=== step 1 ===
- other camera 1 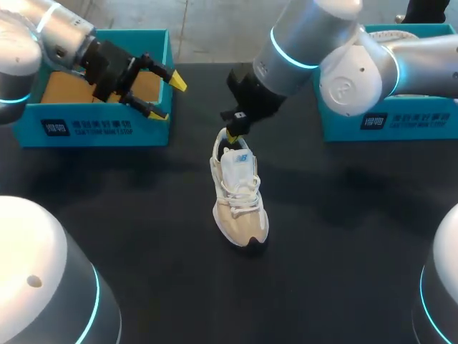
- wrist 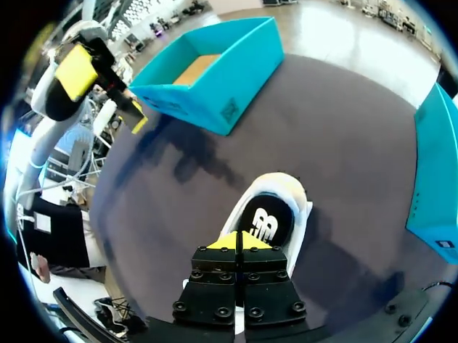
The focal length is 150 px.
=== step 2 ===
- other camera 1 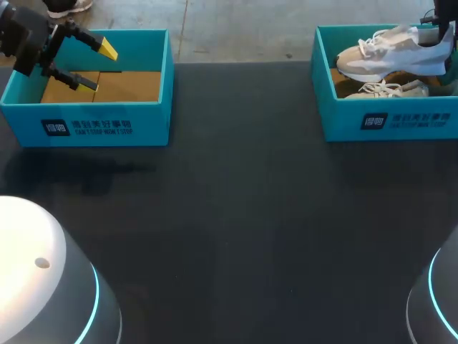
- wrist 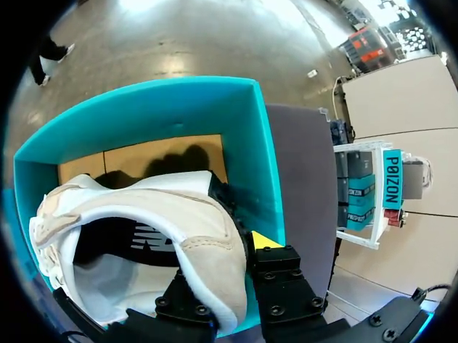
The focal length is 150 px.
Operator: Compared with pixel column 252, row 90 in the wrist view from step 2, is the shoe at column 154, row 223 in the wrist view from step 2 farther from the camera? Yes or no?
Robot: no
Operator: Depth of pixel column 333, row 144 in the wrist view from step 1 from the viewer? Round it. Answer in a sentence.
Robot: Pixel column 333, row 144 in the wrist view from step 1 sits 9 inches from the camera.
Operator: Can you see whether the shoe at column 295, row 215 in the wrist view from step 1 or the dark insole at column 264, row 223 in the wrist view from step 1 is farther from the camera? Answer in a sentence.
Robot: Of the shoe at column 295, row 215 in the wrist view from step 1 and the dark insole at column 264, row 223 in the wrist view from step 1, the one sitting further away is the dark insole.
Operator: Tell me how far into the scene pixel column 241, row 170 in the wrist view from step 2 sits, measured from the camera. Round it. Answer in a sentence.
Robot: From where the picture was taken, pixel column 241, row 170 in the wrist view from step 2 is about 8 inches away.
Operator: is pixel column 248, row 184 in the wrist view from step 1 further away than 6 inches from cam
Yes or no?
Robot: yes
